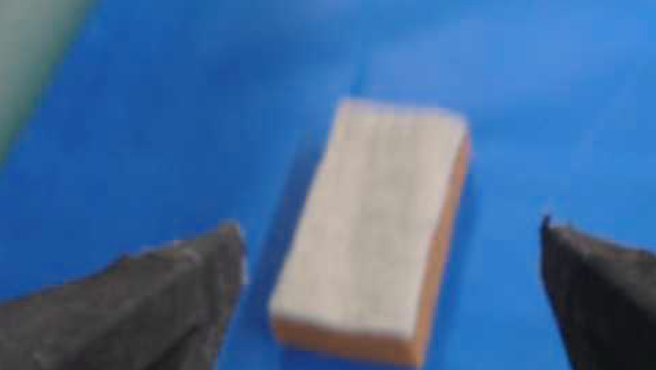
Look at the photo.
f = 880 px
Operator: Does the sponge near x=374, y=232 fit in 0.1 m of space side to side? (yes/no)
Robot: Yes
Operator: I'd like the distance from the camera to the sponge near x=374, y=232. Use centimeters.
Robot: 33.4
